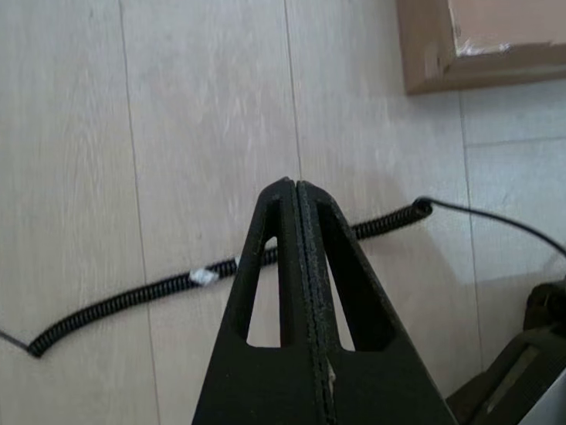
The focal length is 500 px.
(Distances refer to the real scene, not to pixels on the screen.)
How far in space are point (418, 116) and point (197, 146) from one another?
17.0 cm

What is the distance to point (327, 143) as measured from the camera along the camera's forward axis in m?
0.386

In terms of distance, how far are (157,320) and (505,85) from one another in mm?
320

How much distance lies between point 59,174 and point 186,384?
190mm

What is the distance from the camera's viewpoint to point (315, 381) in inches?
2.92

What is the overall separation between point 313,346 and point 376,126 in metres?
0.326

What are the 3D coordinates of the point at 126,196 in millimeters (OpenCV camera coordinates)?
(-121, -13, 378)

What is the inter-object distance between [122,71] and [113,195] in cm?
9.4

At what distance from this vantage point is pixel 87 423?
387 millimetres

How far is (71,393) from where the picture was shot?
0.385 metres

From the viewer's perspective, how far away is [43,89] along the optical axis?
37.2cm

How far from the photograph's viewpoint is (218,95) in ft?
1.246

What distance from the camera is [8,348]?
1.245ft

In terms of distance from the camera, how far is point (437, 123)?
392mm

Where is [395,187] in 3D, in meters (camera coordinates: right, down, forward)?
(0.084, -0.020, 0.391)

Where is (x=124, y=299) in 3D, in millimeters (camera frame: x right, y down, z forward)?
(-121, 65, 375)

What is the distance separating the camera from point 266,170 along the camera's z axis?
15.15 inches
